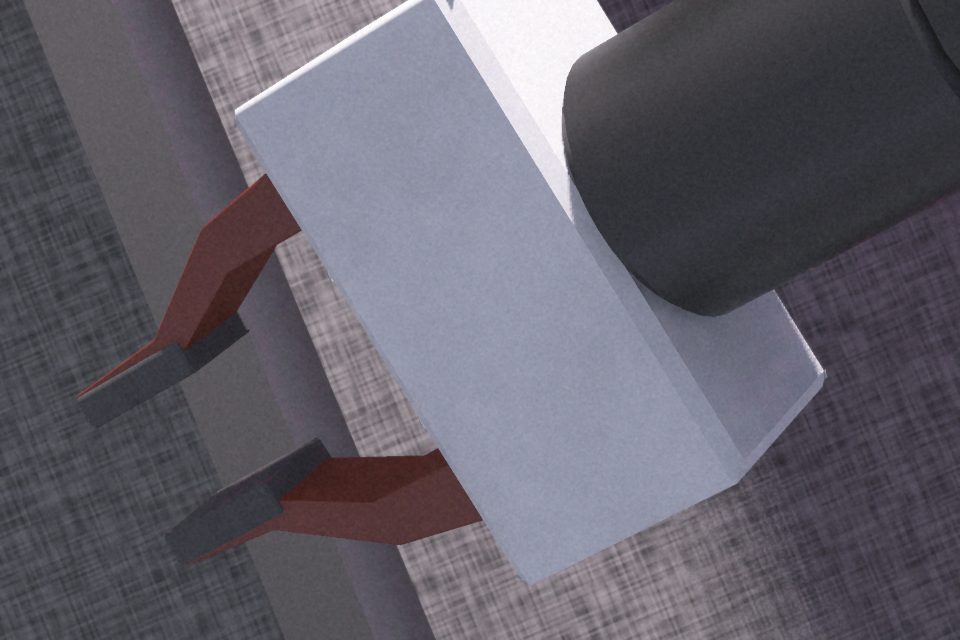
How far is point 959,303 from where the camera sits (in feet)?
5.707

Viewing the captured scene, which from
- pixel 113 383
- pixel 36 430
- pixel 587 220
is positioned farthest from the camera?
pixel 36 430

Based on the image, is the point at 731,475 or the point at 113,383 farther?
the point at 113,383

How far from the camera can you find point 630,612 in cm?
172.8

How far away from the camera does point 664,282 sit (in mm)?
680

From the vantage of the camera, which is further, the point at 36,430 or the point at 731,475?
the point at 36,430

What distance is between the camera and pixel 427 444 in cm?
173.4

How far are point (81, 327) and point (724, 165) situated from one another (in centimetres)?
110.2

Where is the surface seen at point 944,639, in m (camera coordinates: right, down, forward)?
(0.221, 0.152, 1.727)

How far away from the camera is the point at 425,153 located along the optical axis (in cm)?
68.7

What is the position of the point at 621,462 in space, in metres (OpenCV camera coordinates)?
(0.027, 0.027, 0.693)

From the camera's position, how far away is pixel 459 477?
711mm

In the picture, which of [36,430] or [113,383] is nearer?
[113,383]

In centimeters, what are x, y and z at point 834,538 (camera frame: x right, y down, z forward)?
(16.9, 10.4, 173.1)

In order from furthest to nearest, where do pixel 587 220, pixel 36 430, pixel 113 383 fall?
1. pixel 36 430
2. pixel 113 383
3. pixel 587 220

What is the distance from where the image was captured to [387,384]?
5.697 feet

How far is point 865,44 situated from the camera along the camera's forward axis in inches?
25.35

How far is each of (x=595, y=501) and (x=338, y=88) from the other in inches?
3.67

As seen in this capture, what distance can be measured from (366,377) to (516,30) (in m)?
1.053

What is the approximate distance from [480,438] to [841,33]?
0.114 meters

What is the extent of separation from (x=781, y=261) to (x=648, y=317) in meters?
0.027

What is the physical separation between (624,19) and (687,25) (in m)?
1.084

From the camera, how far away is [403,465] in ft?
2.474
